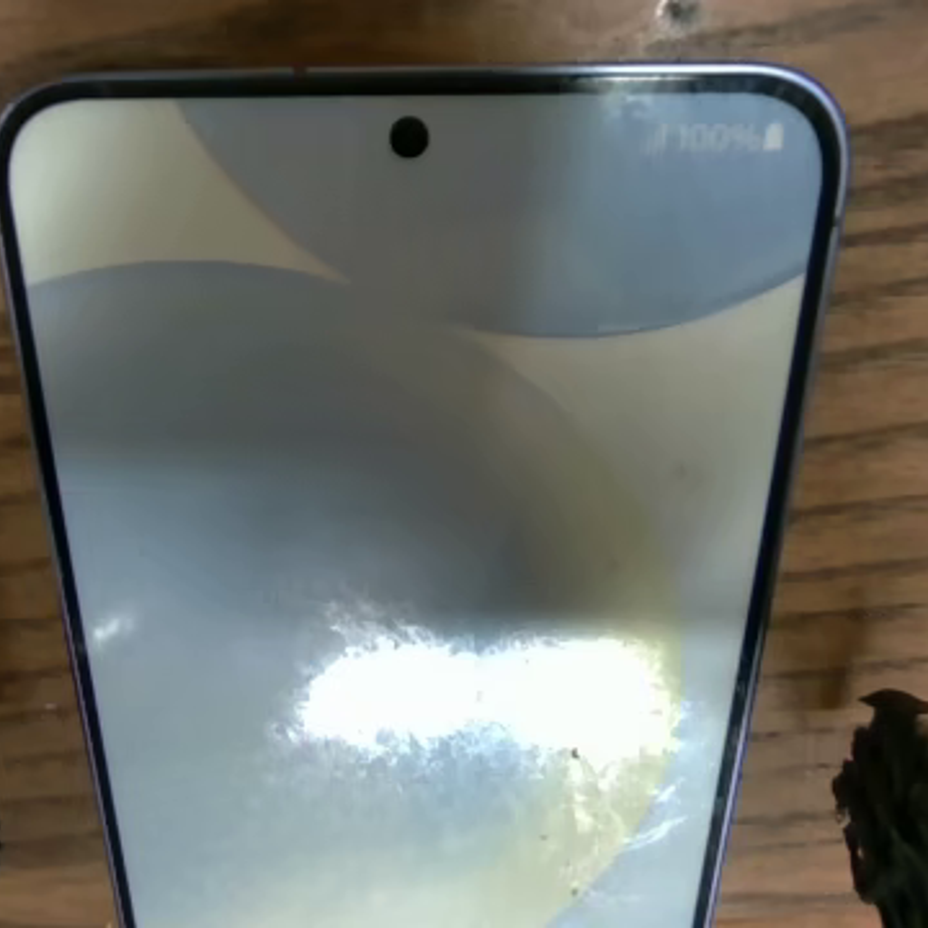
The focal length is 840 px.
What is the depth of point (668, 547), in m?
0.09
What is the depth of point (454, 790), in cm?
9.8
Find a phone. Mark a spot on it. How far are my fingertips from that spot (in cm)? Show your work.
Where the fingertips would meet: pixel (385, 762), depth ≈ 9.5 cm
Phone: pixel (418, 297), depth ≈ 7.7 cm
Ahead = object depth - fingertip depth = 7.7 - 9.5 = -1.8 cm
Right of the fingertips ≈ 0.3 cm
Down from the fingertips ≈ -4.9 cm
Straight-line distance = √(ahead² + right² + down²) = √((-1.8)² + 0.3² + (-4.9)²) = 5.2 cm
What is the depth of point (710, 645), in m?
0.09
